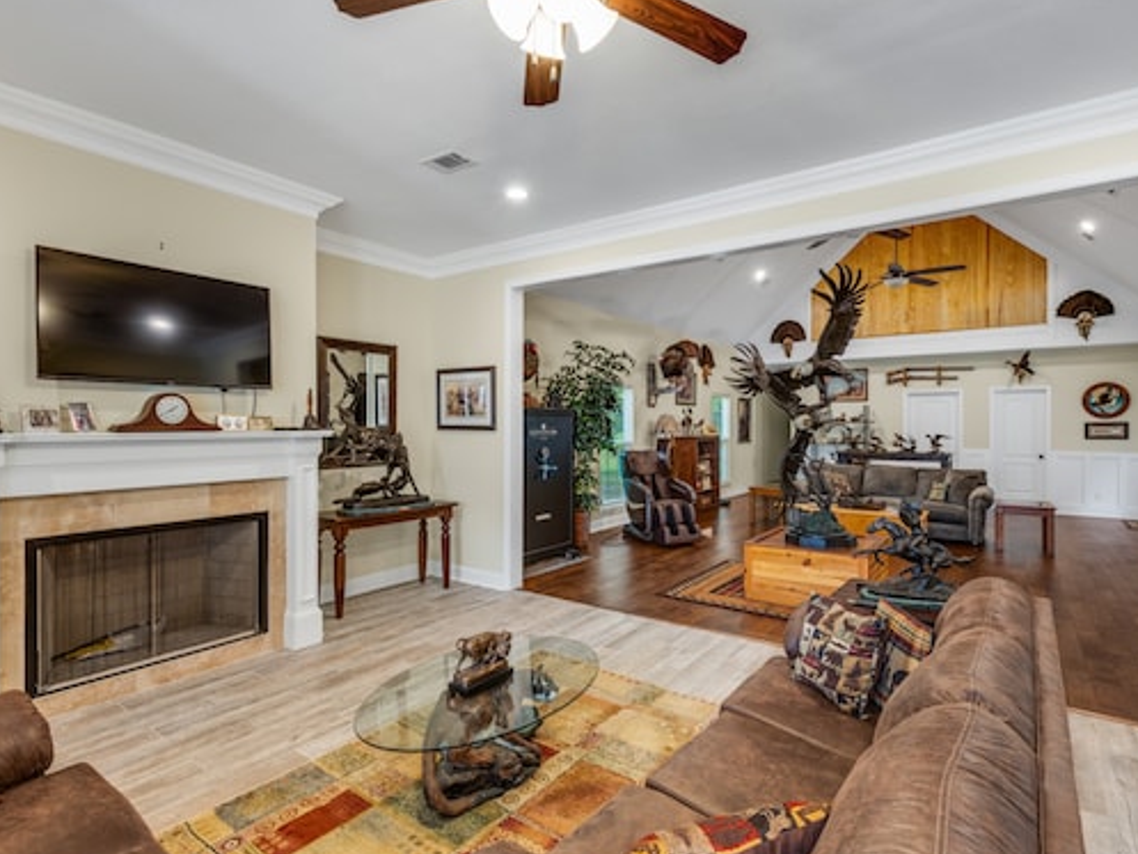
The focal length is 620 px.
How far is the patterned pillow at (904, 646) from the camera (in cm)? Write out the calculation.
Edge pixels: (882, 600), (882, 707)
Physical size ~ 34.8 cm
Size in pixels = 707 - 600 = 107 px
Distance = focal length * physical size / size in pixels = 620 * 34.8 / 107 = 201.6 cm
